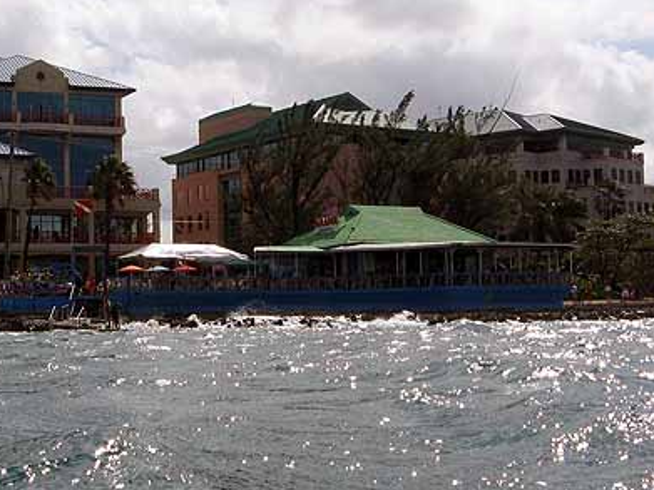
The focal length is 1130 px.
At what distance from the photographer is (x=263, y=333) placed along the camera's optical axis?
38391 millimetres

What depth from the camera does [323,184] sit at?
256ft

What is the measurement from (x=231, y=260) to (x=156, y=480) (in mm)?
45171

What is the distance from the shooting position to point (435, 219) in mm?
60079

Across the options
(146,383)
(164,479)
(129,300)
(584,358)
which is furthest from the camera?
(129,300)

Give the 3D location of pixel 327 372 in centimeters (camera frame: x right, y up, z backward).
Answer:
(-1, -237, -2107)

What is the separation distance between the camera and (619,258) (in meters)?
71.0

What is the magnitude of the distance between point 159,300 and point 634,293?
32.0 meters

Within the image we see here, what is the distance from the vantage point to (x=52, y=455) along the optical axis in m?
10.6

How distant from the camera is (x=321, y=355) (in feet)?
85.3

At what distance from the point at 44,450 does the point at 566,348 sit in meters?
20.1

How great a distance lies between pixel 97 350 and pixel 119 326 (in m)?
14.7

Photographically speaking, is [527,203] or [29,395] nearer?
[29,395]

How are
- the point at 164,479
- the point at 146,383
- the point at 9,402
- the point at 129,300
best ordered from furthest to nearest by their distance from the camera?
the point at 129,300 → the point at 146,383 → the point at 9,402 → the point at 164,479

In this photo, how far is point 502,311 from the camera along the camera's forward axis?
51.0 metres

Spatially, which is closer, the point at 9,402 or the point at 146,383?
the point at 9,402

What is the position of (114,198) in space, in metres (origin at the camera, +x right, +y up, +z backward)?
(-12.41, 2.74, -65.18)

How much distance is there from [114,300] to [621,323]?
74.0ft

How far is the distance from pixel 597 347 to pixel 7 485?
22.8 m

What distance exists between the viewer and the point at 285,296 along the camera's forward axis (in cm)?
5336

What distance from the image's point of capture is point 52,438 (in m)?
11.7

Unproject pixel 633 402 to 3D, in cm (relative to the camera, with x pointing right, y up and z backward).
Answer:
(412, -213, -1573)
